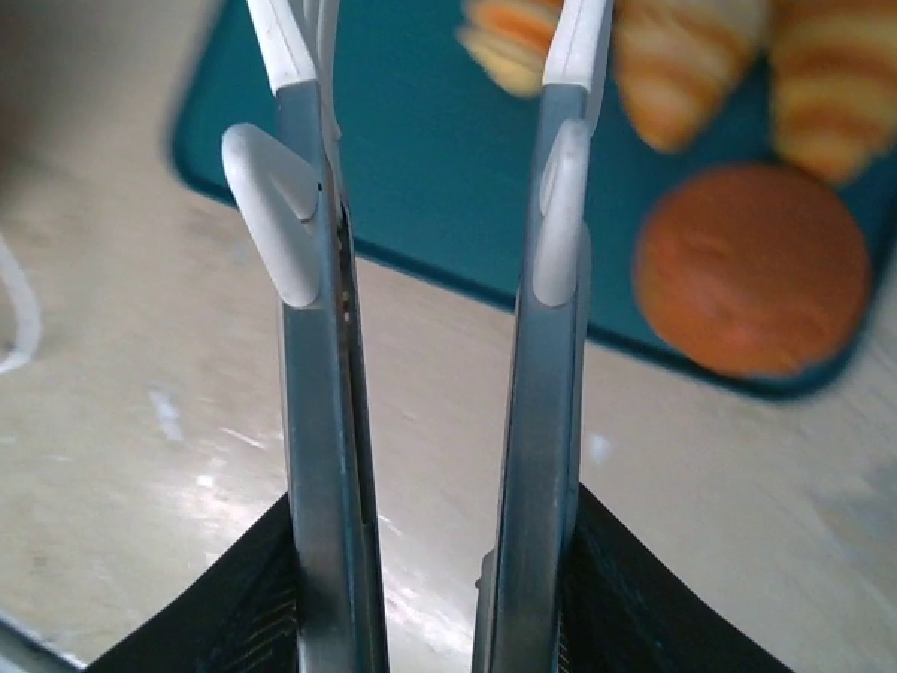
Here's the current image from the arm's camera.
Which way, right or left, would the round bun at column 752, row 270 travel in the picture if someone kicked it straight away from the ridged croissant at column 514, row 0? Answer: right
If you traced a finger across the picture starting from its right side, would it hit the ridged croissant at column 514, row 0 after the round bun at column 752, row 270? Answer: yes
